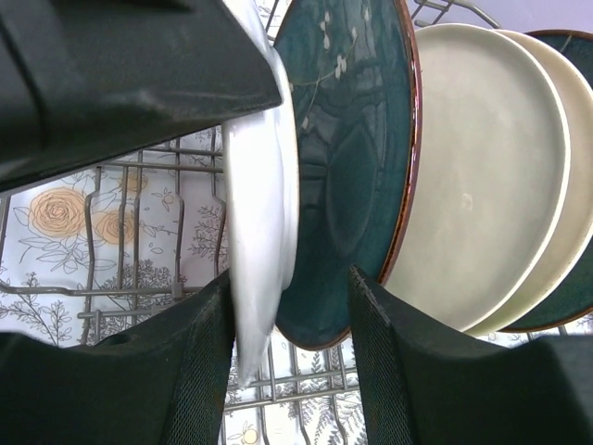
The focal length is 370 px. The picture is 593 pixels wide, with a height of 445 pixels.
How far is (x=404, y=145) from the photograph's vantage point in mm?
128

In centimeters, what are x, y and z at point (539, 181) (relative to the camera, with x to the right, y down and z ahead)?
(11.6, -2.2, 17.3)

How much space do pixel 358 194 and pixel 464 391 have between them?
0.115 metres

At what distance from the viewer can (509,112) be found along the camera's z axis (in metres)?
0.191

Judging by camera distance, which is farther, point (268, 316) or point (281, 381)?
point (281, 381)

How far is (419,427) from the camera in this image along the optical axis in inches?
2.61

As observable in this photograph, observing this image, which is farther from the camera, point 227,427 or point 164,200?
point 164,200

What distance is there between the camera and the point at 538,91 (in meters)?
0.179

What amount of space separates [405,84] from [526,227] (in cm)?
10.0

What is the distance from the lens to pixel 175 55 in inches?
2.63

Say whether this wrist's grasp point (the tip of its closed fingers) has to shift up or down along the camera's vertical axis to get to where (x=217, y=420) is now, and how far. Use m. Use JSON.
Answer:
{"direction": "down", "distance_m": 0.037}

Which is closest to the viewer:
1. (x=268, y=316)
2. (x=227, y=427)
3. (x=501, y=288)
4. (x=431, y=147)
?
(x=268, y=316)

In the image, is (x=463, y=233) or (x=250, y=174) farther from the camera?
(x=463, y=233)

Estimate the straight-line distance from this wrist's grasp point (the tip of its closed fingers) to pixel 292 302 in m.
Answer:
0.068

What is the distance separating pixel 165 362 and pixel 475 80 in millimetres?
222

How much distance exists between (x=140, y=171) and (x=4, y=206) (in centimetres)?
9.3

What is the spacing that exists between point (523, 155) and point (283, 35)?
0.530ft

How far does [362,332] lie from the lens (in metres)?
0.110

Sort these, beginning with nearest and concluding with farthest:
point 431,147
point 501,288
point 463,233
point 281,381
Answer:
point 501,288
point 463,233
point 431,147
point 281,381

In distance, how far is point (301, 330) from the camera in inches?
7.75

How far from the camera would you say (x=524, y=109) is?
7.25 inches

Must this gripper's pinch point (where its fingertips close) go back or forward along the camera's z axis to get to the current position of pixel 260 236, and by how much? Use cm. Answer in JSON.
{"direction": "back", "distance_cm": 4.4}

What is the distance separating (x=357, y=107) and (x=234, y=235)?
0.312 feet

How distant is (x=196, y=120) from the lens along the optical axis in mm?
68

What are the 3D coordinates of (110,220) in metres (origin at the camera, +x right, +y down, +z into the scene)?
(-0.140, -0.005, 0.273)

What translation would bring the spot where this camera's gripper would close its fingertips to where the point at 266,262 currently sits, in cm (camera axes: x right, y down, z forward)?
(-0.8, -0.8, -3.9)

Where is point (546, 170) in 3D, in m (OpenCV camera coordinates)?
(0.118, -0.027, 0.171)
